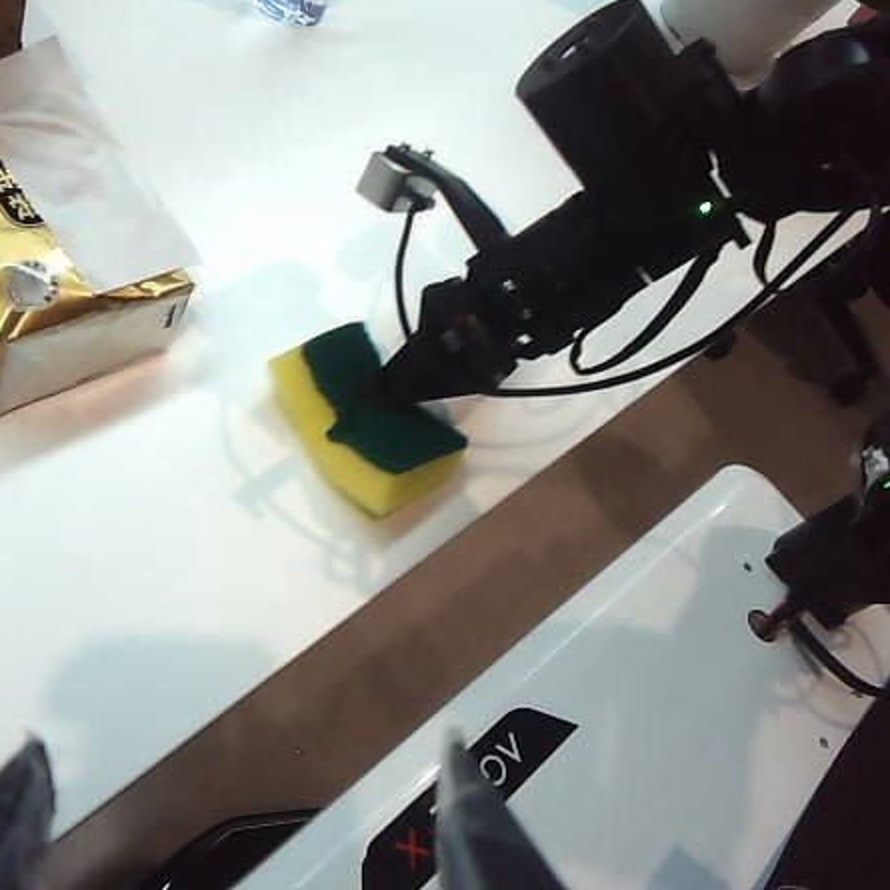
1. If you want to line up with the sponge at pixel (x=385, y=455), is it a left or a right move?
Going by the photo, right.
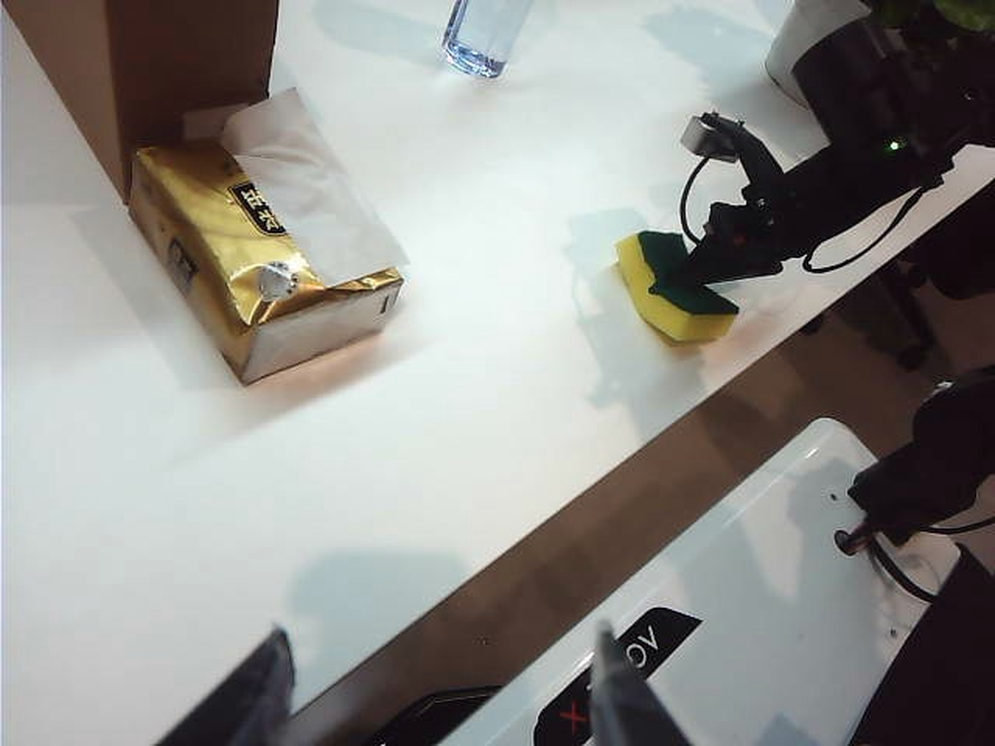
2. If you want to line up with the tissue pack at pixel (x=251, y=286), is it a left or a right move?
Going by the photo, left.
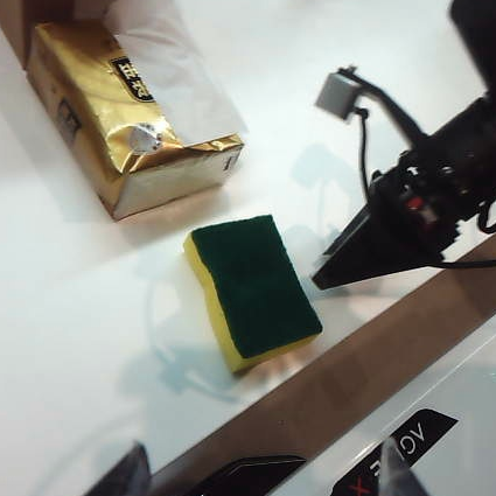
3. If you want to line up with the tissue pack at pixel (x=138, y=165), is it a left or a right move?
Going by the photo, left.
